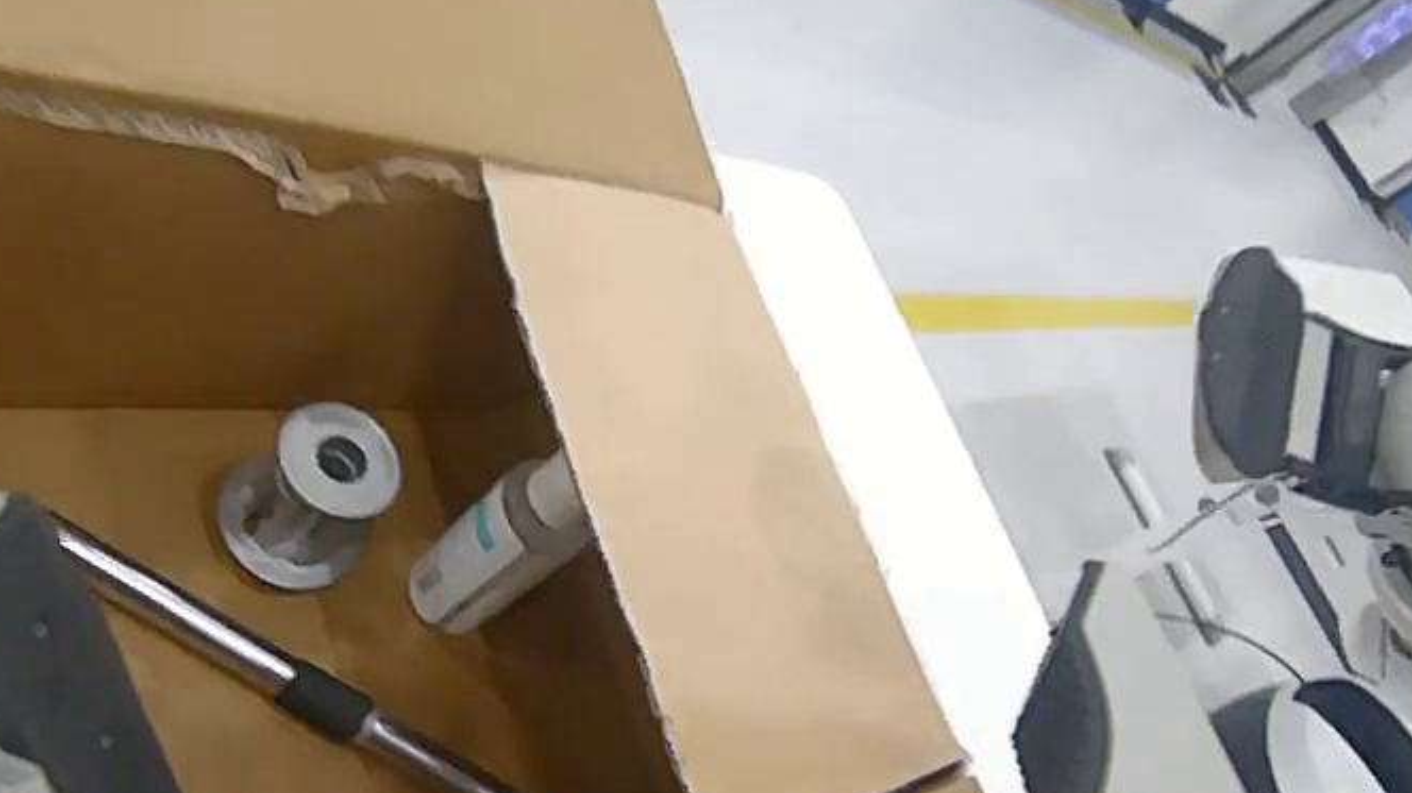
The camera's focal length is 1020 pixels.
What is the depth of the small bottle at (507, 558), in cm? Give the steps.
Actual span: about 4.1 cm
Edge pixels: (470, 504), (531, 592)
Span in the image = sqrt((531 - 470)^2 + (592 - 504)^2) = 107 px
Distance = focal length * actual span / span in the image = 1020 * 4.1 / 107 = 39.1 cm
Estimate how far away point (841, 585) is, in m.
0.347
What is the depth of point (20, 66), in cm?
24.8
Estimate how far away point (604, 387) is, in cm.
32.6
